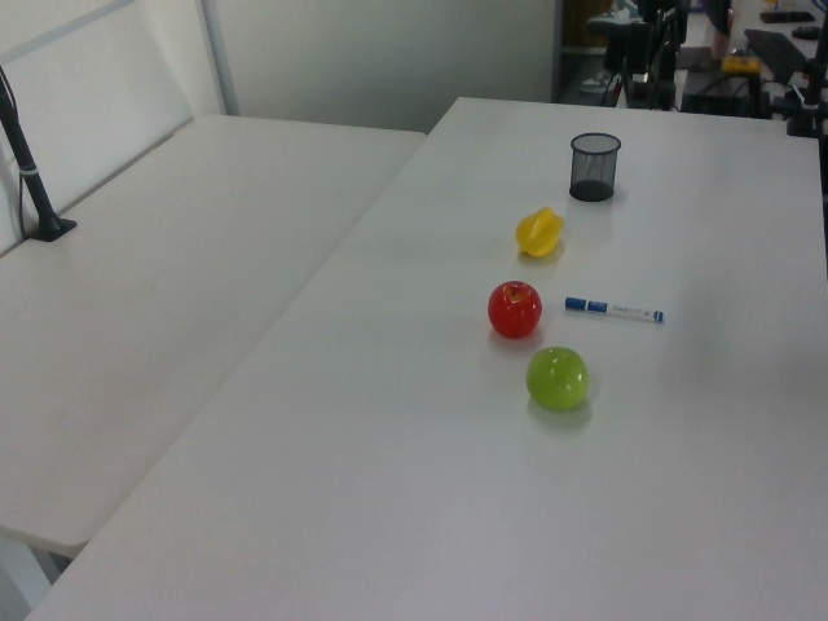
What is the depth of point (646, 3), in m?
1.001
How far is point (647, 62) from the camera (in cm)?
101.0
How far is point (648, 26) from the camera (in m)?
0.985
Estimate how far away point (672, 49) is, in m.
1.091
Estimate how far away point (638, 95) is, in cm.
104.5
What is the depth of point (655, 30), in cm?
100.8
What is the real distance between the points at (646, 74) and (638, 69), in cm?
2.7
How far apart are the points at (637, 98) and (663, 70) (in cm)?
9.4
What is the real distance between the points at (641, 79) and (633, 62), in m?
0.029
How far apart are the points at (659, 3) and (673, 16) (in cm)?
6.0
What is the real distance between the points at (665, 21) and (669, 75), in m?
0.103
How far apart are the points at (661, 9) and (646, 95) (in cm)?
10.6
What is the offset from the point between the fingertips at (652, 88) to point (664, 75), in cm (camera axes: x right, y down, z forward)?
2.4, -2.6, 2.6
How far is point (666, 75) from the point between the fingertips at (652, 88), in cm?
4.4
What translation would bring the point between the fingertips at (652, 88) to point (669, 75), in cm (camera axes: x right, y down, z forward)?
3.0, -2.4, 2.2
